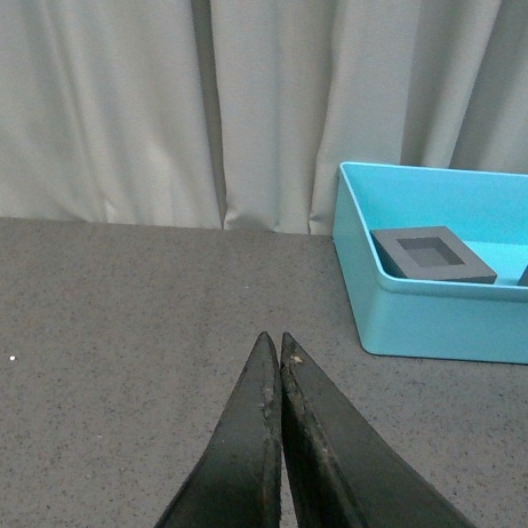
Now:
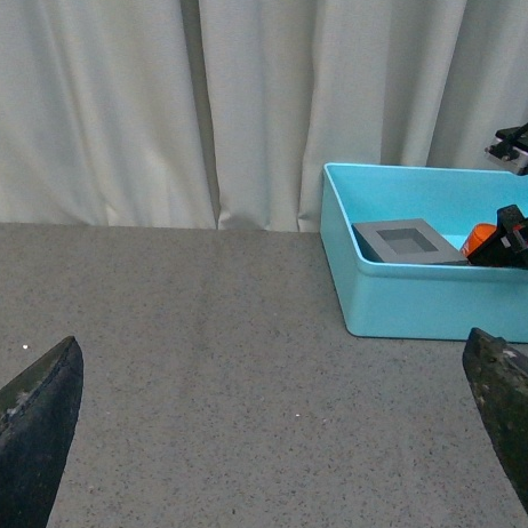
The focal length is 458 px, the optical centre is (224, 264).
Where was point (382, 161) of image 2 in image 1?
[402, 162]
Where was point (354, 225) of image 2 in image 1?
[373, 233]
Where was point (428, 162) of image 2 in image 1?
[451, 165]
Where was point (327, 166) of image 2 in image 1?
[343, 165]
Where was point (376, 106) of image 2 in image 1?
[399, 103]
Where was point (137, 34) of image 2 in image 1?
[141, 18]
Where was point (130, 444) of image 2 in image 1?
[123, 474]
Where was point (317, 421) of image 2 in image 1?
hidden
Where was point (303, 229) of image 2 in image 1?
[314, 231]
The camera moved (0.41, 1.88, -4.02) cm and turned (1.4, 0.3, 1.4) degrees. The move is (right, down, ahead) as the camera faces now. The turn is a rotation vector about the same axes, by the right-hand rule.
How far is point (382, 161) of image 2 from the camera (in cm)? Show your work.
Match in image 1: (402, 162)
Lens distortion: small
With the camera's turn undone = (402, 162) rotated by (-1.4, -0.3, -1.4) degrees = (396, 170)
Shift in x = 396 − 382 = 14 px
Pixels from centre = 396 − 224 = 172 px
Depth = (focal length × move right − pixels from centre × move ahead) / shift = (458 × 0.41 − 172 × (-4.02)) / 14 = (187.78 − (-691.44)) / 14 = 879.22 / 14 = 62.8 cm
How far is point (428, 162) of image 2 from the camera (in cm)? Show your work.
Match in image 1: (451, 165)
Lens distortion: small
With the camera's turn undone = (451, 165) rotated by (-1.4, -0.3, -1.4) degrees = (445, 171)
Shift in x = 445 − 428 = 17 px
Pixels from centre = 445 − 224 = 221 px
Depth = (focal length × move right − pixels from centre × move ahead) / shift = (458 × 0.41 − 221 × (-4.02)) / 17 = (187.78 − (-888.42)) / 17 = 1076.2 / 17 = 63.3 cm
